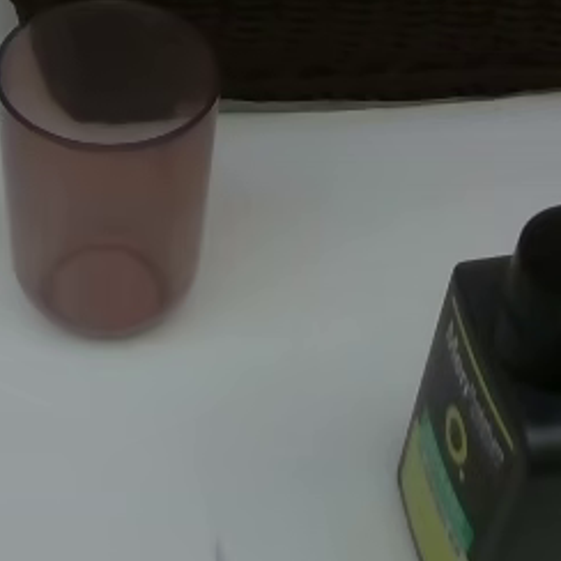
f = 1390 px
If this photo were rotated 180 degrees, would the mauve cup end up right of centre?
yes
Is the mauve cup closer to the right or left edge of the photo?
left
